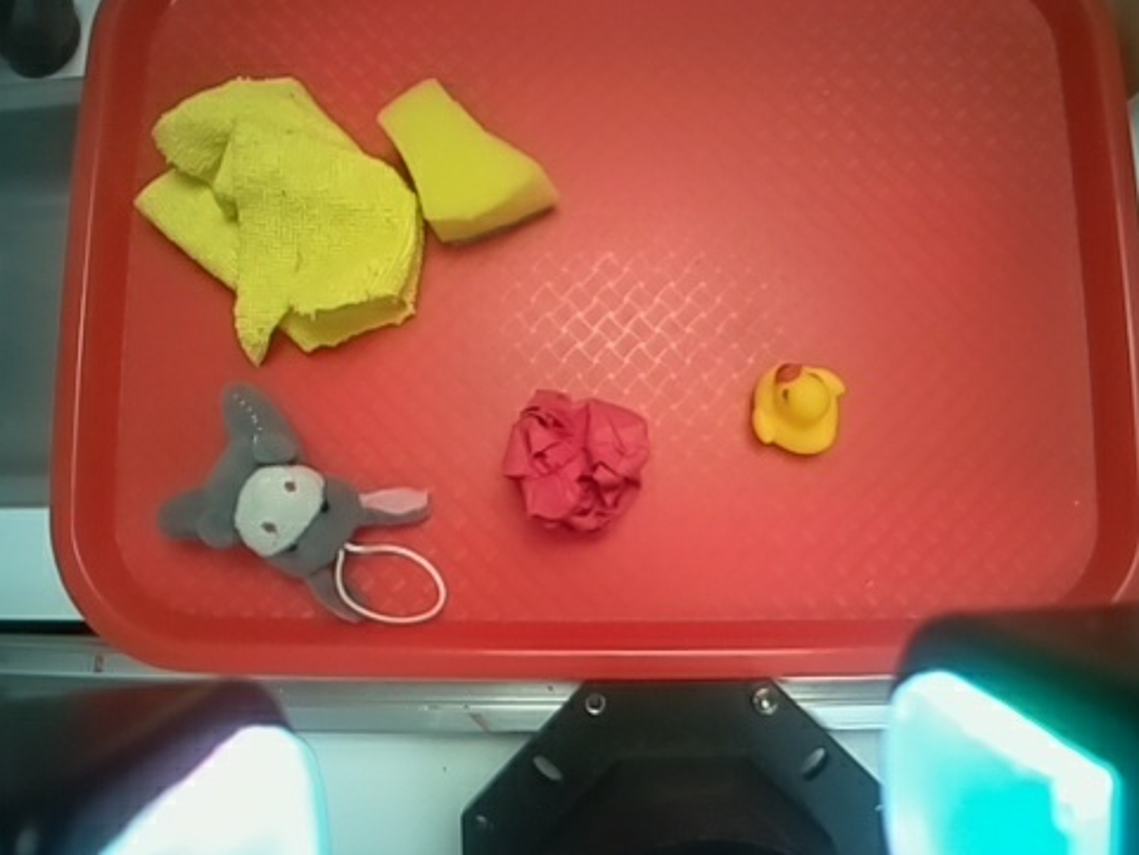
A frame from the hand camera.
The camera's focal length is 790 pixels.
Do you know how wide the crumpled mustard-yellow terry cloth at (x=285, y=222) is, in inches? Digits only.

3.9

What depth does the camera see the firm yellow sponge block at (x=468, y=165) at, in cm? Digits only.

26.8

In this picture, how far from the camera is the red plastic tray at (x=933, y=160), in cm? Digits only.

30.3

